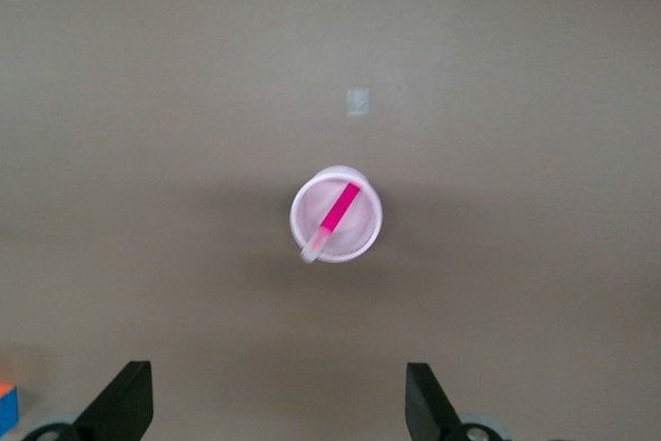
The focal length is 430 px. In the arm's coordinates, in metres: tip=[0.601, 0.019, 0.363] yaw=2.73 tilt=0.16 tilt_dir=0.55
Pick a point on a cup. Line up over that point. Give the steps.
Cup: at (364, 236)
Where the gripper would land: (326, 198)
Gap right in the picture: about 0.043 m
Gap up in the picture: about -0.035 m
Picture right, in the arm's axes = (cos(yaw), sin(yaw)) = (cos(2.73), sin(2.73)) = (-0.916, 0.400)
Picture up, in the arm's axes = (-sin(yaw), cos(yaw)) = (-0.400, -0.916)
Move = gap right * picture right + gap up * picture up = 0.043 * (-0.916, 0.400) + (-0.035) * (-0.400, -0.916) = (-0.025, 0.049) m
Goal = tip + move = (0.601, 0.019) + (-0.025, 0.049) = (0.576, 0.068) m
Length of the move = sqrt((-0.025)^2 + 0.049^2) = 0.055 m
Lined up before the move (within 0.02 m)? 0.055 >= 0.02, so no
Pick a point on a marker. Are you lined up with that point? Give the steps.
Marker: at (337, 207)
Where the gripper would land: (326, 198)
Gap right in the picture: about 0.014 m
Gap up in the picture: about -0.006 m
Picture right, in the arm's axes = (cos(yaw), sin(yaw)) = (cos(2.73), sin(2.73)) = (-0.916, 0.400)
Picture up, in the arm's axes = (-sin(yaw), cos(yaw)) = (-0.400, -0.916)
Move = gap right * picture right + gap up * picture up = 0.014 * (-0.916, 0.400) + (-0.006) * (-0.400, -0.916) = (-0.010, 0.011) m
Goal = tip + move = (0.601, 0.019) + (-0.010, 0.011) = (0.591, 0.030) m
Length of the move = sqrt((-0.010)^2 + 0.011^2) = 0.015 m
Lined up (within 0.02 m)? 0.015 < 0.02, so yes
